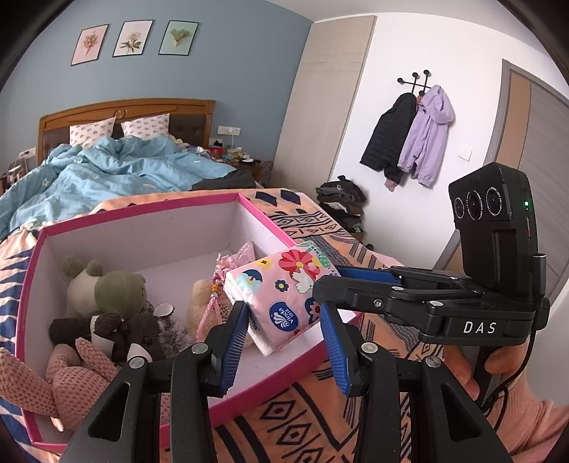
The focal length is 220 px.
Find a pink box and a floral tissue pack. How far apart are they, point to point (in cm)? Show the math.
Pink box: pixel (142, 210), depth: about 22.5 cm
Floral tissue pack: pixel (285, 296), depth: about 12.6 cm
Difference across the image: about 19.2 cm
Depth difference = 22.5 - 12.6 = 9.9 cm
Distance = sqrt(difference across the image^2 + depth difference^2) = sqrt(19.2^2 + 9.9^2) = 21.6 cm
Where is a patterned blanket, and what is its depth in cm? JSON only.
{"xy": [309, 420], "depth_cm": 17.7}
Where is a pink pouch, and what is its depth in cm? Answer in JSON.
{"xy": [245, 251], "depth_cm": 26.2}
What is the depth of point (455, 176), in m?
1.021
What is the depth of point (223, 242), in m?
0.345
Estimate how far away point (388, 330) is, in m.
0.306
